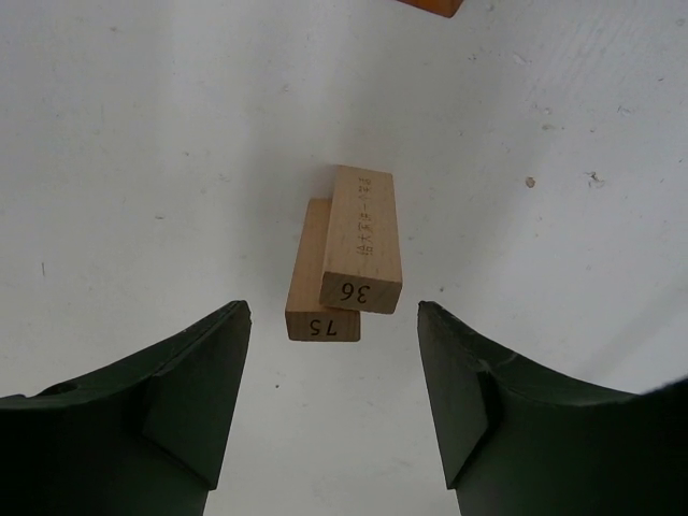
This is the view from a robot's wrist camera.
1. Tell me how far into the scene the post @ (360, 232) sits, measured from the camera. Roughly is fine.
14 cm
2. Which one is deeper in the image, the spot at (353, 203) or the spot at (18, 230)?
The spot at (18, 230)
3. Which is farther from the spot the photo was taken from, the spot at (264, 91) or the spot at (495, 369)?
The spot at (264, 91)
